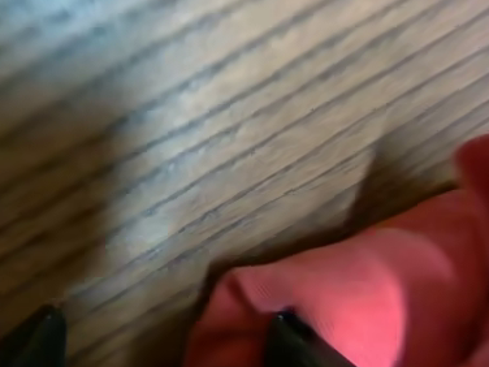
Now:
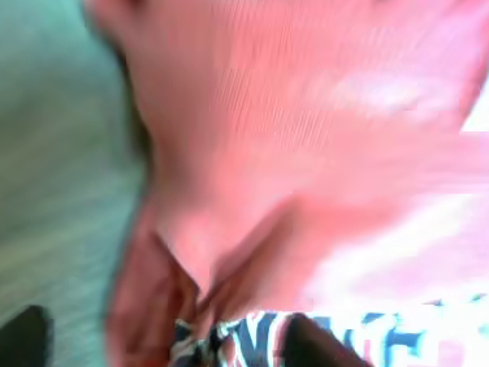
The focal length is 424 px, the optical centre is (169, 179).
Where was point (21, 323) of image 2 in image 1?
on the gripper
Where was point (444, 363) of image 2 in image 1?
out of view
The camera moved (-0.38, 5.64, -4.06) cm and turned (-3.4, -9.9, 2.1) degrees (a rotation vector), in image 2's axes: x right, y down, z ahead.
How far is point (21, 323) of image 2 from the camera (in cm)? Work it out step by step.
Match in image 1: it moves with the camera, so can't triangulate
Depth by eye ≈ 8.2 cm
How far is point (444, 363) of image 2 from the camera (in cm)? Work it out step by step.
Match in image 1: out of view, so can't triangulate
Depth by eye ≈ 17.9 cm
